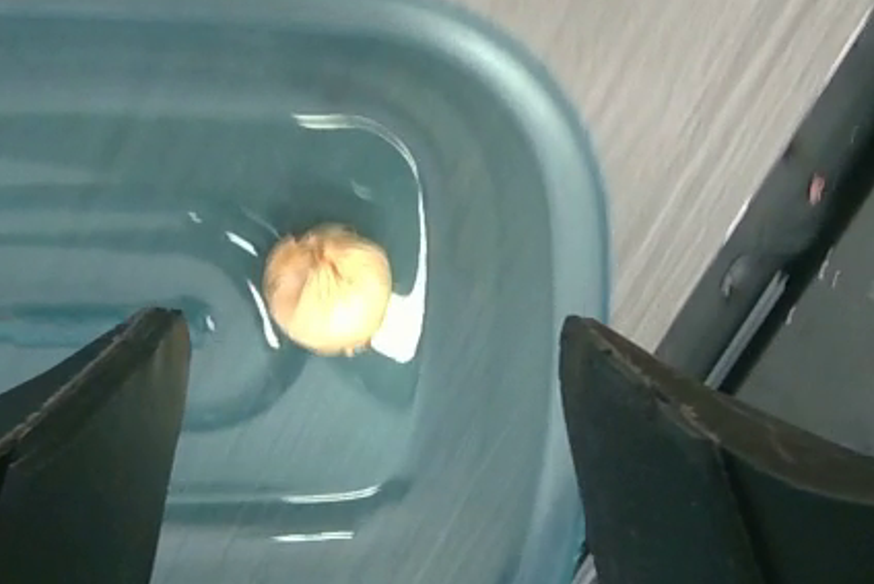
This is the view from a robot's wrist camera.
sideways offset the beige garlic bulb vs gripper
Reply in plain English.
Roughly 1.7 centimeters to the left for the beige garlic bulb.
How far forward along the gripper's axis does the beige garlic bulb sit relative to the gripper's fingertips? Tell me briefly.
Estimated 8.0 centimeters.
